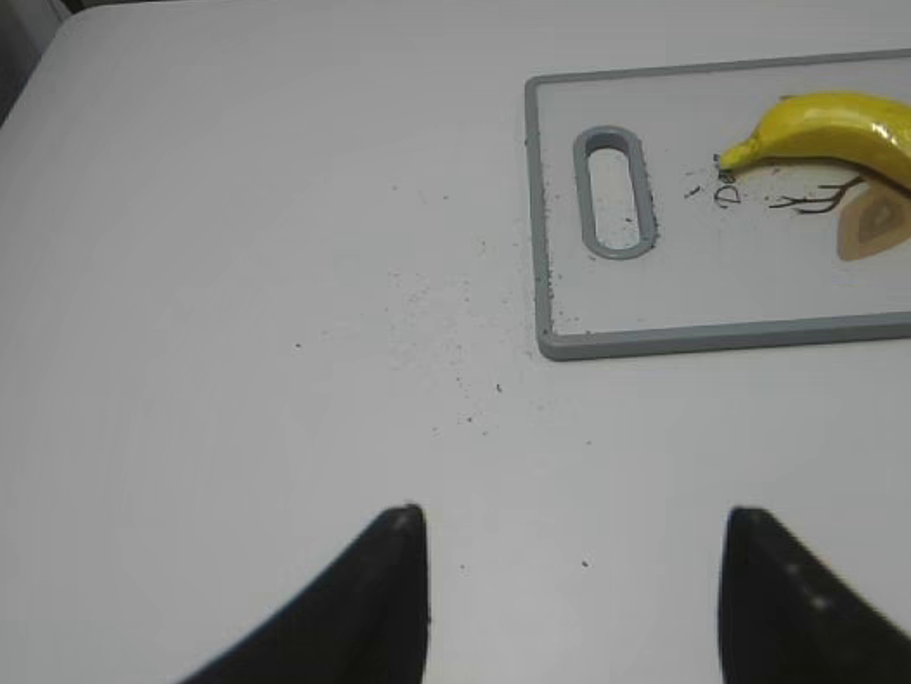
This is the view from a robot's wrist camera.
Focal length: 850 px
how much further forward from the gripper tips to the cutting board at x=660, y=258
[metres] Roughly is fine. The approach depth from the fingertips to the cutting board at x=660, y=258 is about 0.34 m.
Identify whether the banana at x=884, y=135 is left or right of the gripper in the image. Compared with the jaws, the banana at x=884, y=135 is off to the right.
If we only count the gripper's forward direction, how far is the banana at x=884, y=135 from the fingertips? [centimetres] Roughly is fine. The approach depth from the fingertips to the banana at x=884, y=135 is about 37 cm.
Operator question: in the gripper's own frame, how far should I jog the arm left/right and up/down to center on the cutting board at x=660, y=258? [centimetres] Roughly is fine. To center the cutting board at x=660, y=258 on the tool axis, the gripper moves 5 cm right and 4 cm down.
